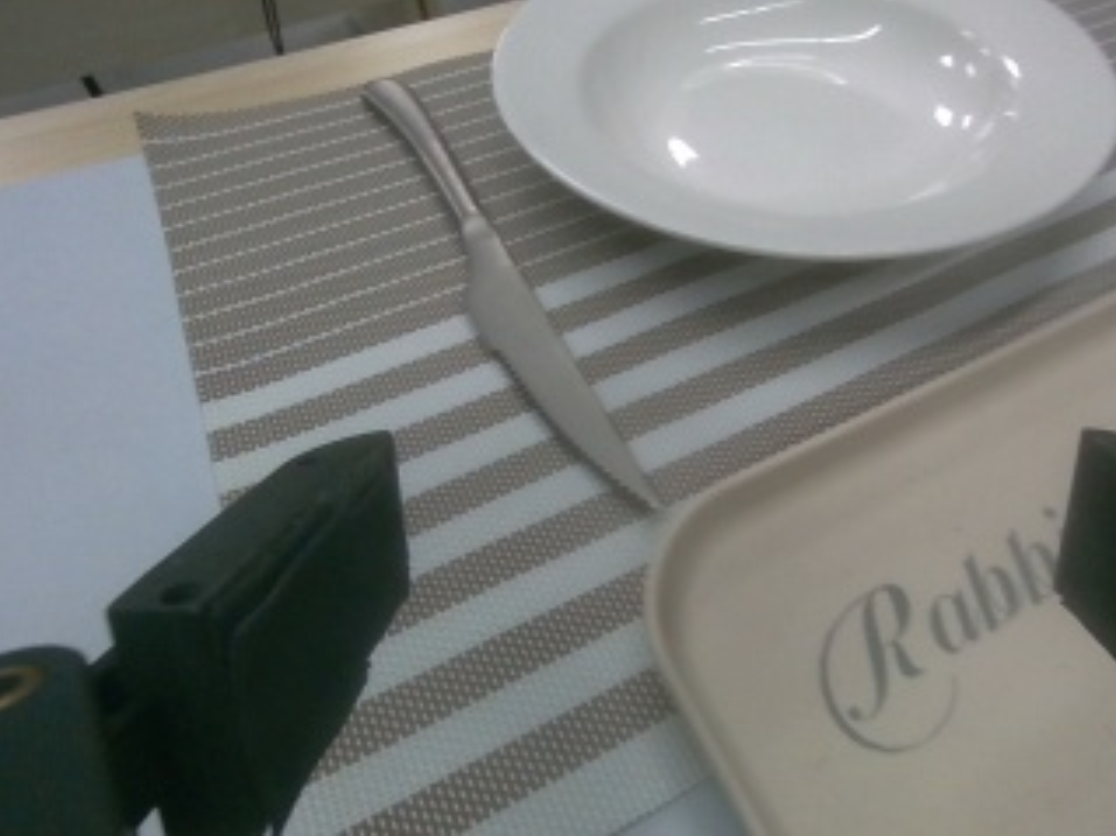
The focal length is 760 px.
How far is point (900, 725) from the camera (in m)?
0.158
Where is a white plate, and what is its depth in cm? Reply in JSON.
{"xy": [809, 127], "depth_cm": 28.6}
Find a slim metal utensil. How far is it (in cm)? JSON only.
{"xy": [516, 330], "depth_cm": 22.4}
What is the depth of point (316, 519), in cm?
7.3
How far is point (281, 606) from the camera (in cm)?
6.6
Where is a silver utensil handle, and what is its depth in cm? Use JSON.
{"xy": [393, 99], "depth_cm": 29.6}
